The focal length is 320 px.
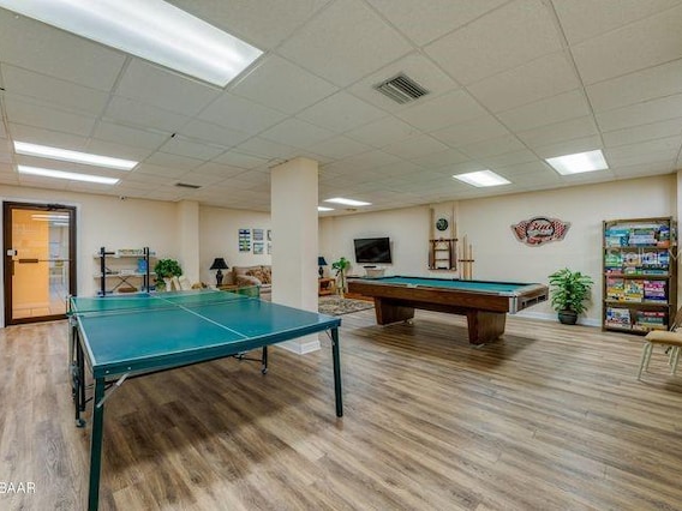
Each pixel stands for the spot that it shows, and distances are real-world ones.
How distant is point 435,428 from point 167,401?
7.38 feet

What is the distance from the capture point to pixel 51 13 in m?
1.61

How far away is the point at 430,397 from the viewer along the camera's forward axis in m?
2.91

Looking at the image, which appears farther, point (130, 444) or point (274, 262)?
point (274, 262)

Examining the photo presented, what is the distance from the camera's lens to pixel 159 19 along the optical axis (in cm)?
172

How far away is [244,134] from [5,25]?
1.85 metres

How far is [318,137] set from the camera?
342 centimetres

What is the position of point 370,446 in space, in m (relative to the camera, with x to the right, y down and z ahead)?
(0.19, 1.28, 2.15)

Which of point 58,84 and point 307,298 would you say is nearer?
point 58,84

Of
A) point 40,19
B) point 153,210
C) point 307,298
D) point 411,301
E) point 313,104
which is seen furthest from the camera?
point 153,210

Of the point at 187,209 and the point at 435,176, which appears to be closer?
the point at 435,176

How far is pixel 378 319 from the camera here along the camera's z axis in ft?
18.5

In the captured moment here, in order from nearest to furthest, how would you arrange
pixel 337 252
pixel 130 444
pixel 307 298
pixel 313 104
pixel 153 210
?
pixel 130 444 → pixel 313 104 → pixel 307 298 → pixel 153 210 → pixel 337 252

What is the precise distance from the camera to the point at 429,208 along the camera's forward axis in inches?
325

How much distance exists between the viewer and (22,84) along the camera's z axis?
220 centimetres

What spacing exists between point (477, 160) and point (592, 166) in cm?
186

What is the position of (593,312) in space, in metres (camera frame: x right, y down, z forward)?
(4.51, 1.02, 6.00)

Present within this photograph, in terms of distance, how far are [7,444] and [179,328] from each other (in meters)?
1.37

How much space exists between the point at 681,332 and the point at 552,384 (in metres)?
1.59

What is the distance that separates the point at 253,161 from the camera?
13.9 ft

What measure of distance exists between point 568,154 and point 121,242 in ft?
26.3

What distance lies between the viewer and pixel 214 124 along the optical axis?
302 cm

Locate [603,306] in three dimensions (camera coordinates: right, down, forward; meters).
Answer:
(4.41, 0.86, 5.65)
